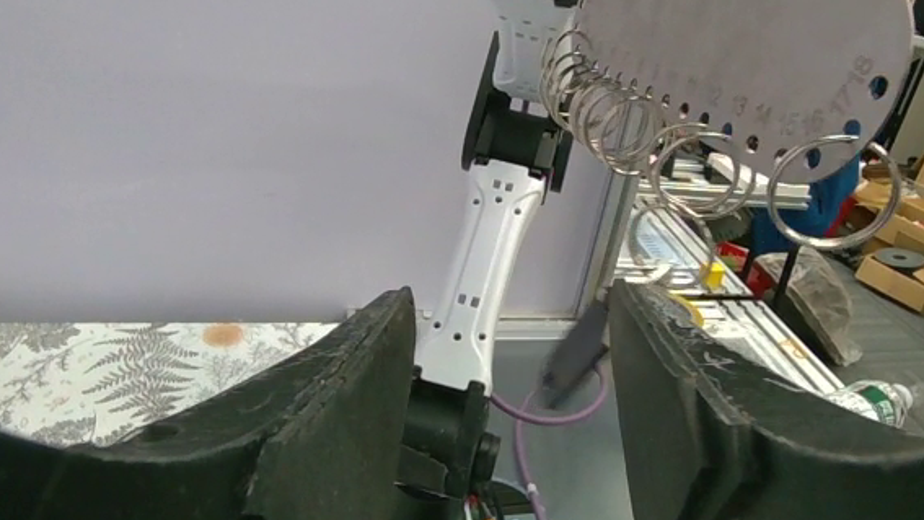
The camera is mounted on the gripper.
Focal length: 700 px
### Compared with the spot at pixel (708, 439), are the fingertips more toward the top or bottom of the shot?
The fingertips are nearer the top of the shot than the spot at pixel (708, 439).

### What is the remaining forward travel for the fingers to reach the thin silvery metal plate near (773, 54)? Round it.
Ignoring sideways offset, the thin silvery metal plate near (773, 54) is ahead of the fingertips along the gripper's axis by 3 cm.

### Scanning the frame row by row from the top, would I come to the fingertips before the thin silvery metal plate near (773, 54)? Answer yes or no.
No.

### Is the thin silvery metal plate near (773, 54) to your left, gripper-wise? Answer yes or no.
No

